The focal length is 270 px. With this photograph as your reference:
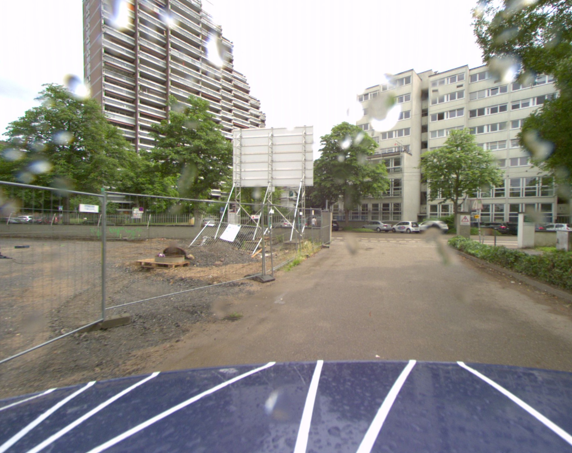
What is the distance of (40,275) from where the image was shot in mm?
9234

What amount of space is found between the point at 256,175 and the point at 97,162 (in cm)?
1670

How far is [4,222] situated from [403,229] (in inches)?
1439

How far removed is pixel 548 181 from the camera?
101 ft

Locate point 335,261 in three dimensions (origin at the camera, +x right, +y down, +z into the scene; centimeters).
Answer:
(202, 136, 1041)

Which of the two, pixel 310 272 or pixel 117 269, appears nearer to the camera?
pixel 310 272

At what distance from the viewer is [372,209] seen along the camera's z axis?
43.0 m

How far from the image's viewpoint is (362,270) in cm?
874

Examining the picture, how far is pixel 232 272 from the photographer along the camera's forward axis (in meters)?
8.66

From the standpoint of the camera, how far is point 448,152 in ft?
94.2

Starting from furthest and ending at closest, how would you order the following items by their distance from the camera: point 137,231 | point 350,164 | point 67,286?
point 350,164 > point 137,231 > point 67,286

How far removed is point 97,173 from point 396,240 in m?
25.6

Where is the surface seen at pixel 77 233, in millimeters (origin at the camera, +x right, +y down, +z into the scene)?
(-14480, 503, 21523)

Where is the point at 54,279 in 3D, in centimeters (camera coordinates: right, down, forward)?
(-637, 147, 862)

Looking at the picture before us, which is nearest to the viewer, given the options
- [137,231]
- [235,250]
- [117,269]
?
[117,269]

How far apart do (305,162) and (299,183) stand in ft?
4.15

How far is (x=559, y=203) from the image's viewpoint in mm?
35361

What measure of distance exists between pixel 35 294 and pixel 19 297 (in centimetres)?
23

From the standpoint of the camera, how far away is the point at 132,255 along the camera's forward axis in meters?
12.8

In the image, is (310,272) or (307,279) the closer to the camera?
(307,279)

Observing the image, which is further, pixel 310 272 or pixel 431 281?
pixel 310 272

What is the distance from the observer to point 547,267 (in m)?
5.07

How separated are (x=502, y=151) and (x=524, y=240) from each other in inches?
1336
